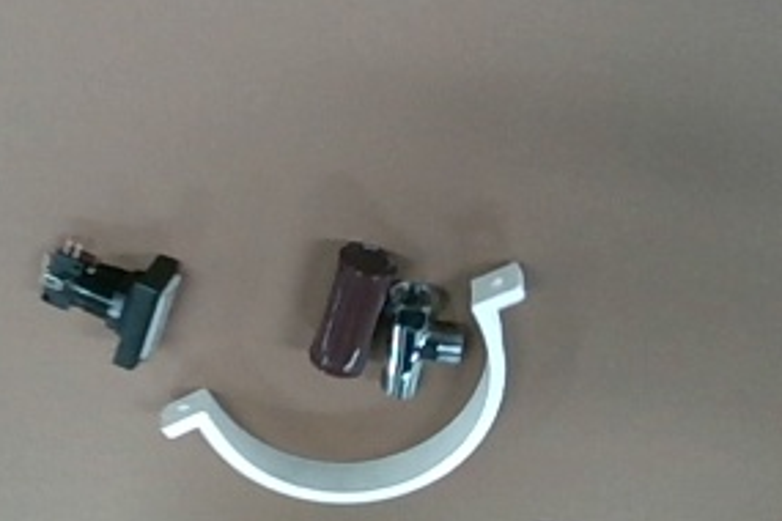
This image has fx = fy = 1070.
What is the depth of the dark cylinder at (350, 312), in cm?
53.1
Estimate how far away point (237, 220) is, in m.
0.519
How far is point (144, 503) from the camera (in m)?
0.597
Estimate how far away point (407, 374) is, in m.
0.530
